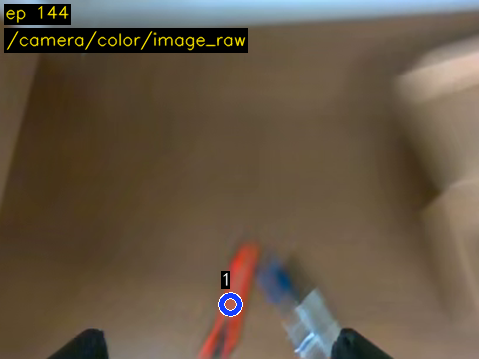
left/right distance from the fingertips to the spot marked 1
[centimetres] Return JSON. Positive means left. {"left_cm": -0.7}
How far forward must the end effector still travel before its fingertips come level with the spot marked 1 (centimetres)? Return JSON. {"estimate_cm": 30.8}
